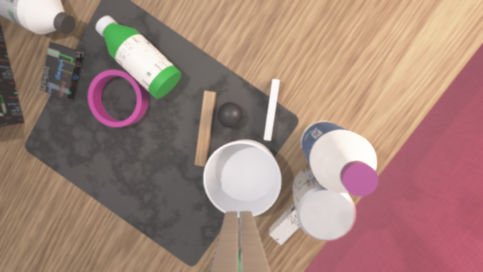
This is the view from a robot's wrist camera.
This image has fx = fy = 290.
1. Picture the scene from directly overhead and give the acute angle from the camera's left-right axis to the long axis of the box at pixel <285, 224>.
Around 49 deg
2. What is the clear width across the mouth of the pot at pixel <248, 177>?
Around 111 mm
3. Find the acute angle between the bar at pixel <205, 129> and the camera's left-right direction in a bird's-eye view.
Around 81 deg
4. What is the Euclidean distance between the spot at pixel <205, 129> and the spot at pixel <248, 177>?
Around 106 mm
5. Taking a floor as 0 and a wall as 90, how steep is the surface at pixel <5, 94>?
Around 90 deg
